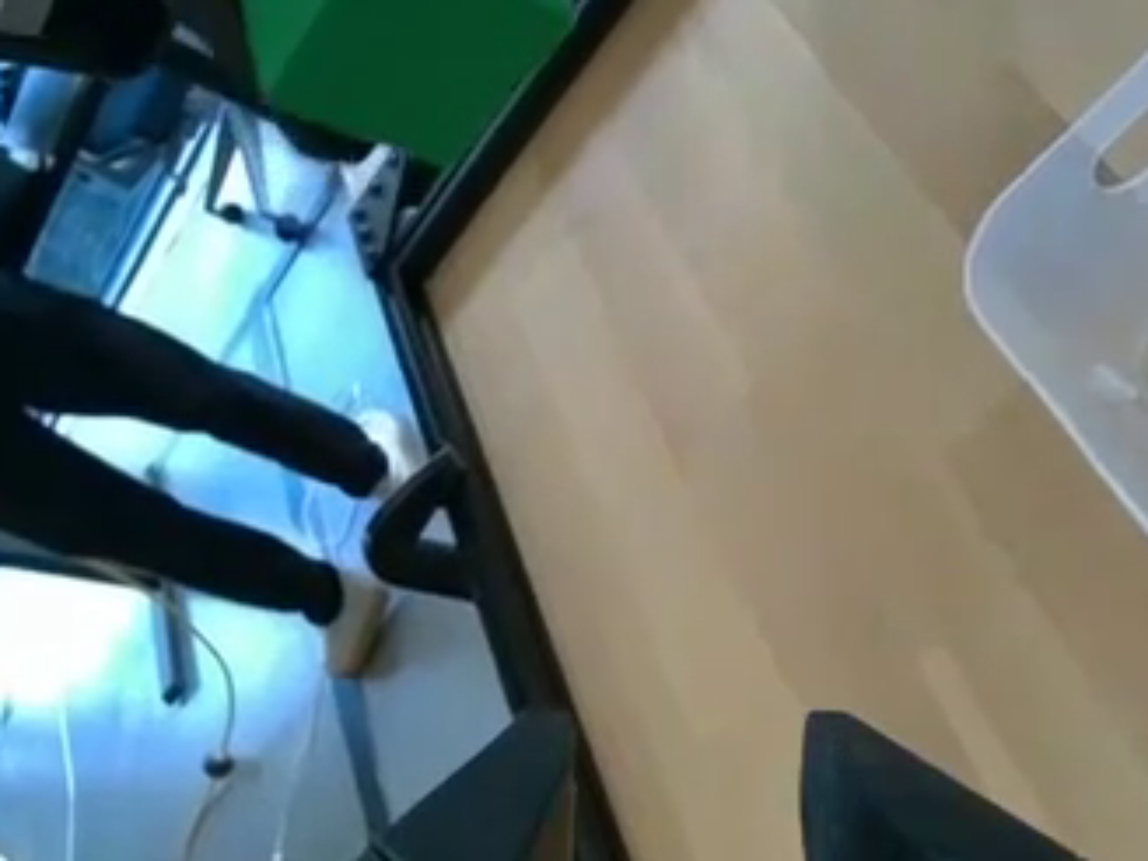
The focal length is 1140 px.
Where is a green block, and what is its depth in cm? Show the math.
Pixel: (404, 40)
Opposite edges: (253, 43), (558, 43)
Size in the image = 558 - 253 = 305 px
Real size ~ 3.9 cm
Distance = focal length * real size / size in the image = 1140 * 3.9 / 305 = 14.6 cm
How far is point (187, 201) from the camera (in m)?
3.44
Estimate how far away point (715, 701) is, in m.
0.44
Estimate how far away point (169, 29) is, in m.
0.24
